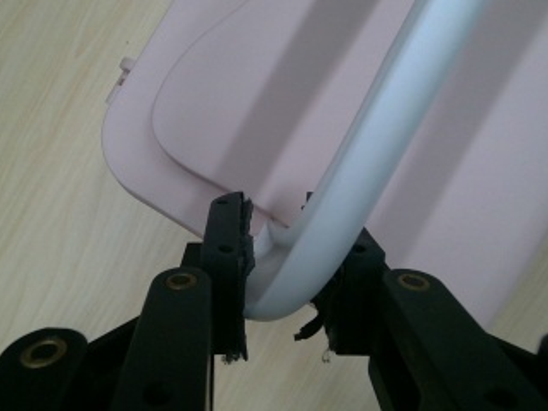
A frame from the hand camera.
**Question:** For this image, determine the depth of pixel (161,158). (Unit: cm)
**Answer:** 13.5 cm

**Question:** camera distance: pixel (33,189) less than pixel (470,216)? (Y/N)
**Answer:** N

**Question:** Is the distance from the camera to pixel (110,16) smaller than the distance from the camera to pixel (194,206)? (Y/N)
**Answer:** N

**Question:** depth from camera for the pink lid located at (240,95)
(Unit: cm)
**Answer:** 13.2 cm

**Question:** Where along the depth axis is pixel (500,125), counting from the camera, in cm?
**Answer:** 11.7 cm

